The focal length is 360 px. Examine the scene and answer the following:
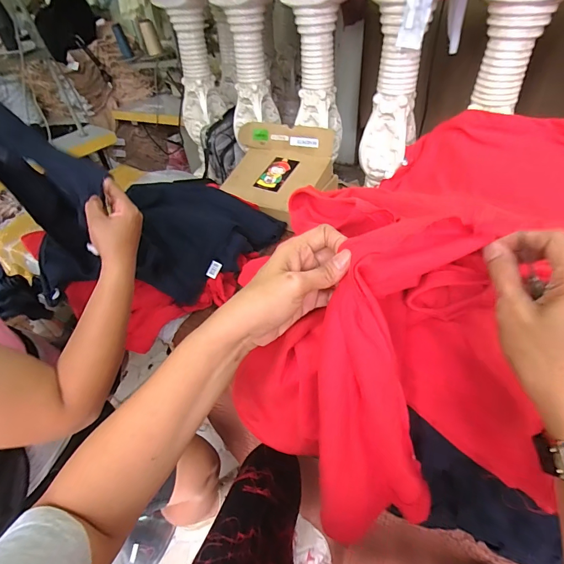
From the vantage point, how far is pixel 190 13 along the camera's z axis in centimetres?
95.4

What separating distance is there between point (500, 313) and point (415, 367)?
0.127 meters

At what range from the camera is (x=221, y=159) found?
111.0 centimetres

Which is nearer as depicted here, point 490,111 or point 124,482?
point 124,482

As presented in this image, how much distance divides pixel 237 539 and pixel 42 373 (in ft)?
1.252

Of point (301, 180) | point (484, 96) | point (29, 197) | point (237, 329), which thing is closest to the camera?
point (237, 329)

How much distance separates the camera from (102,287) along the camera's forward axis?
0.485 meters

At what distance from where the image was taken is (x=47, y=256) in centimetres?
83.8

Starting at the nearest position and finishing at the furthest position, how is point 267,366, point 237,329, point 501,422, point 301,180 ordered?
point 237,329 < point 501,422 < point 267,366 < point 301,180

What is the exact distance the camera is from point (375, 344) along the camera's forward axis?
1.029 feet

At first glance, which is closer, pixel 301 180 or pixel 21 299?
pixel 301 180

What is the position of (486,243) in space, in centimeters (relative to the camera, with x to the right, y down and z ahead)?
(17.0, -3.2, 29.8)

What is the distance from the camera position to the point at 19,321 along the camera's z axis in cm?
105.6

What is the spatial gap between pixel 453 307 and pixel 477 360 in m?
0.057

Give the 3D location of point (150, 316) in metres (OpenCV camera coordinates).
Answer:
(-0.268, 0.070, 0.733)

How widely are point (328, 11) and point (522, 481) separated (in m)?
0.928

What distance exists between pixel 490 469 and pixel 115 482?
34.4 cm

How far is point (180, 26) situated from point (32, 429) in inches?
40.82

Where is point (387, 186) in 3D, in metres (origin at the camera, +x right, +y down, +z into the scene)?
(0.260, -0.234, 0.883)

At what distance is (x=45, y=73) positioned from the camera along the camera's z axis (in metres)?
1.404

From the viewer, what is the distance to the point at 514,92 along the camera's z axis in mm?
718

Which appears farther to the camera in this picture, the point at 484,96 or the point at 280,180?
the point at 280,180

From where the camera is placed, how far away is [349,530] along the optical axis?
14.59 inches
